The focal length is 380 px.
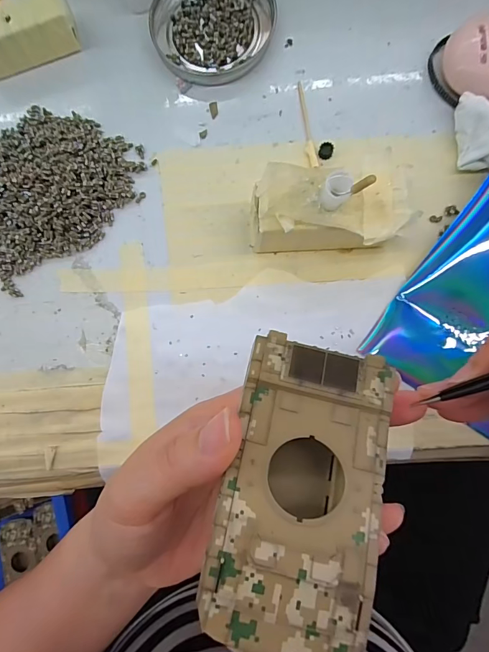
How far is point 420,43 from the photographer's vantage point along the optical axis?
0.264 m

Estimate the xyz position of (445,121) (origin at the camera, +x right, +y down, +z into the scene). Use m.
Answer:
(0.122, -0.124, 0.252)

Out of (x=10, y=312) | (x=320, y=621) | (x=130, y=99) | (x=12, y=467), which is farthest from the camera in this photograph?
(x=130, y=99)

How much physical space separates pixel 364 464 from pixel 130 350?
15.2 cm

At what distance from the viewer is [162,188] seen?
24.3 cm

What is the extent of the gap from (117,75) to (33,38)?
53 mm

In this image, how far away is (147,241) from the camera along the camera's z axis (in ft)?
0.782

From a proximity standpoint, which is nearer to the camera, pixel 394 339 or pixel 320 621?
pixel 320 621

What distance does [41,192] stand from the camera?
0.761 ft

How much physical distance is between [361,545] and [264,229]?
0.154 m

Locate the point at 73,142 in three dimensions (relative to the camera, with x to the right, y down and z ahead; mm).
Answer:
(-111, -117, 241)

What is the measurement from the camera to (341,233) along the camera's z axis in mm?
209

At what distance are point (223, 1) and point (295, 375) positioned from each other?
265 mm

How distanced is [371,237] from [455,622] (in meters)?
0.398

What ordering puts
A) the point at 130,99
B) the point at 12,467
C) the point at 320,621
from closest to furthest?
the point at 320,621, the point at 12,467, the point at 130,99

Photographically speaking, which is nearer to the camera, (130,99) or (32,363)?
(32,363)

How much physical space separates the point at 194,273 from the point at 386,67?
0.180 m

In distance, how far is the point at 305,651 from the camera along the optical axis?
0.339 ft

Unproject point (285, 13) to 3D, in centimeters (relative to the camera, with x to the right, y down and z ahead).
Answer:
(2.5, -20.2, 26.3)

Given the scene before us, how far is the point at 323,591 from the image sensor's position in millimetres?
108

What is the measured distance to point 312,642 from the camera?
104 millimetres

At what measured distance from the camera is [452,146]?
24.9 cm

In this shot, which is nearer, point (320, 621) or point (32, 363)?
point (320, 621)
